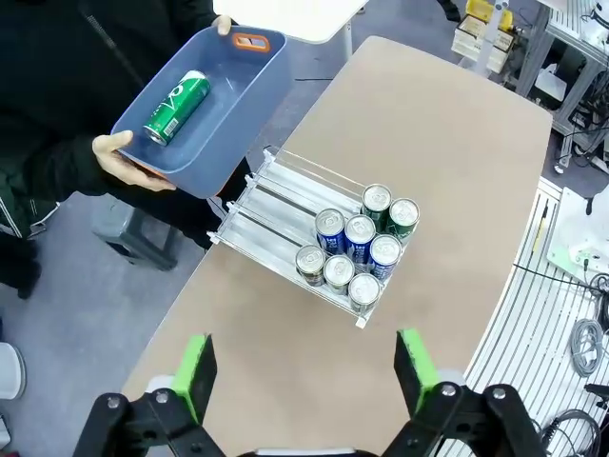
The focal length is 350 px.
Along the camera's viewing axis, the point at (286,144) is 31.8 inches out.
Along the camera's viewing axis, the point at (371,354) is 24.6 inches out.
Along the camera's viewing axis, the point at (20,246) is 66.7 inches out.
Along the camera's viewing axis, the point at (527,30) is 80.3 inches out.
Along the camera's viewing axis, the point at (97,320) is 64.9 inches out.
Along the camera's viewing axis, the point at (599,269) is 27.2 inches out.
